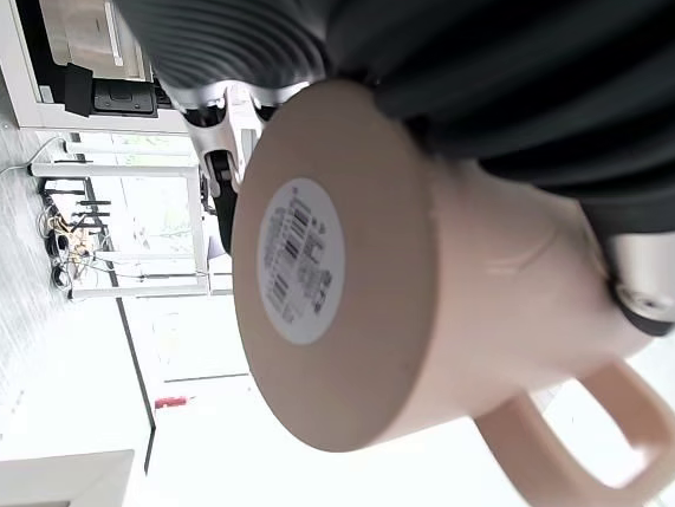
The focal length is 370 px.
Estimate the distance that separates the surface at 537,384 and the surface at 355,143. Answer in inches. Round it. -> 3 inches.
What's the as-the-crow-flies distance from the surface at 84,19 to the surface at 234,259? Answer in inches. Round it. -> 57 inches.
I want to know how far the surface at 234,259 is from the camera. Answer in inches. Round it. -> 5 inches.
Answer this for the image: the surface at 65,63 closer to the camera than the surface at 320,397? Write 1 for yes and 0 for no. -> 0
